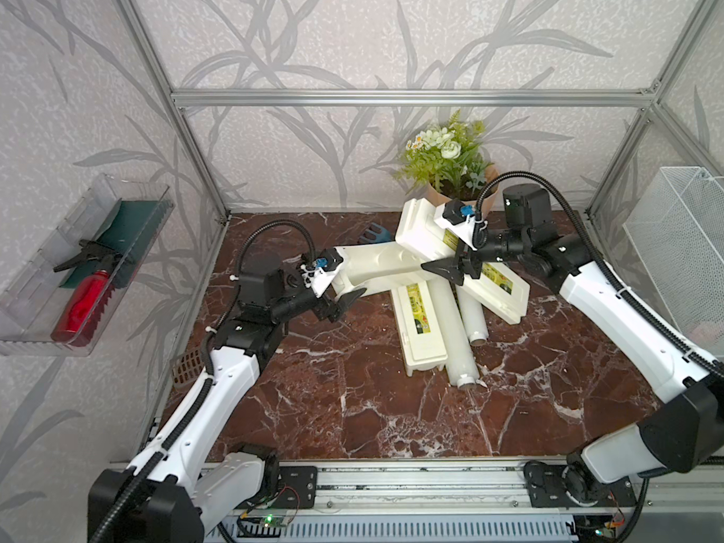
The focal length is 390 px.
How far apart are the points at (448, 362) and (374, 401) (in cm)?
18.5
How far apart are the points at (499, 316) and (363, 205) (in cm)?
63.3
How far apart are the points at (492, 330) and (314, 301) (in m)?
0.497
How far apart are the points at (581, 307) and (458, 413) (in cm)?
43.6
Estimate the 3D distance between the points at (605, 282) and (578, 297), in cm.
4.0
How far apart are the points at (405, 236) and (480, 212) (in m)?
0.132
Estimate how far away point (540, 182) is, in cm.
58.2
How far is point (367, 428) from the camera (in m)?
0.829
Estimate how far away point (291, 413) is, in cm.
84.5
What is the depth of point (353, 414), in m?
0.844
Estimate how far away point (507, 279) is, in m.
0.785
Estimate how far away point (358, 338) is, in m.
0.956
